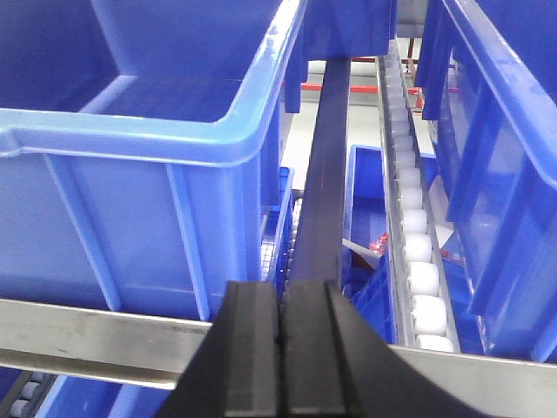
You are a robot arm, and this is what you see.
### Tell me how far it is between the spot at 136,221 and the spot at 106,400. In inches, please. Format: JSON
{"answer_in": 29.5}

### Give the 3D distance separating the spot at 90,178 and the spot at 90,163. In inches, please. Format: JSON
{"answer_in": 0.5}

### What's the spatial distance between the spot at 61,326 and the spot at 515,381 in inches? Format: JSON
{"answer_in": 12.4}

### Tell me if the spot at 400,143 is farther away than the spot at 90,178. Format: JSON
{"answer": true}

